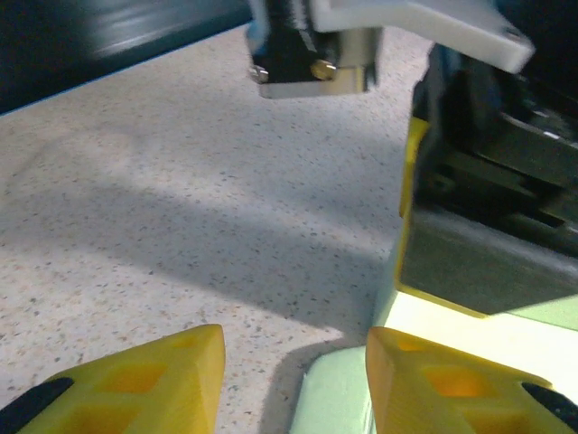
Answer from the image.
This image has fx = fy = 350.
> How far does the surface at (184, 162) sit from the pale green thin-card paper box located at (332, 399)? Round it. Reply in plain English.
Around 24 centimeters.
> How far does the white-and-metal bracket located at (316, 67) sit from the surface at (61, 348)? Round it. Reply in plain English.
Around 23 centimeters.
> How far does the surface at (438, 320) sit from the surface at (295, 265)? Round it. Reply in plain English.
Around 10 centimeters.
> How far does the surface at (185, 294) sit from the surface at (12, 310)? Round it. Reply in plain English.
Around 12 centimeters.
> In this picture, how far from the camera is the white-and-metal bracket located at (316, 67)? Round it. Reply in plain English.
It's about 10 centimeters away.
> Can you see whether the surface at (184, 162) or the surface at (61, 348) is farther from the camera? Reply in plain English.
I'd go with the surface at (184, 162).
